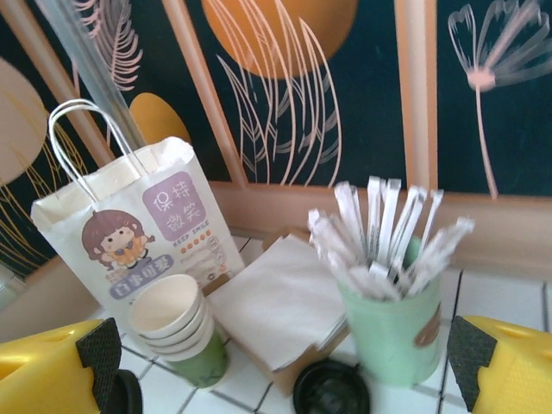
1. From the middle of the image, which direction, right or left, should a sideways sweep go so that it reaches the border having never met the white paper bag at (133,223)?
right
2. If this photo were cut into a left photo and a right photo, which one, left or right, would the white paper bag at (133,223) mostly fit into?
left
